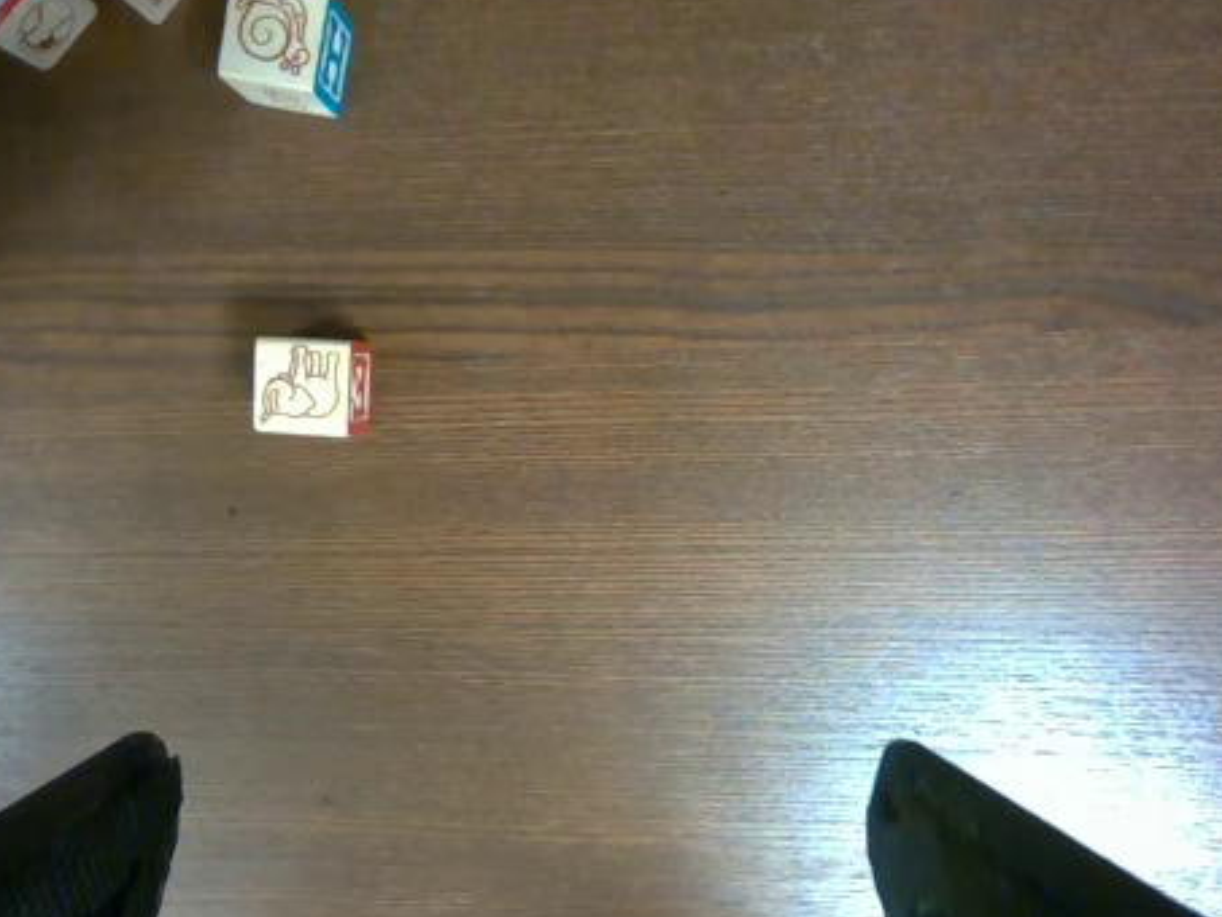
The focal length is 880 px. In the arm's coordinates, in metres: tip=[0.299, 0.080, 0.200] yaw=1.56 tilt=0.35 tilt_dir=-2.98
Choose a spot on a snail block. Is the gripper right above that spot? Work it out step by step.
Snail block: at (289, 36)
Spot straight below the gripper: (560, 514)
Gap right in the image: about -0.082 m
Gap up in the image: about 0.149 m
Image right, in the arm's axes = (cos(yaw), sin(yaw)) = (cos(1.56), sin(1.56)) = (0.011, 1.000)
Image up, in the arm's axes = (-sin(yaw), cos(yaw)) = (-1.000, 0.011)
Move = gap right * image right + gap up * image up = -0.082 * (0.011, 1.000) + 0.149 * (-1.000, 0.011) = (-0.150, -0.080) m
New position = tip + move = (0.299, 0.080) + (-0.150, -0.080) = (0.149, 0.000) m
Distance to move = sqrt((-0.150)^2 + (-0.080)^2) = 0.170 m
Lined up (within 0.02 m)? 0.170 >= 0.02, so no
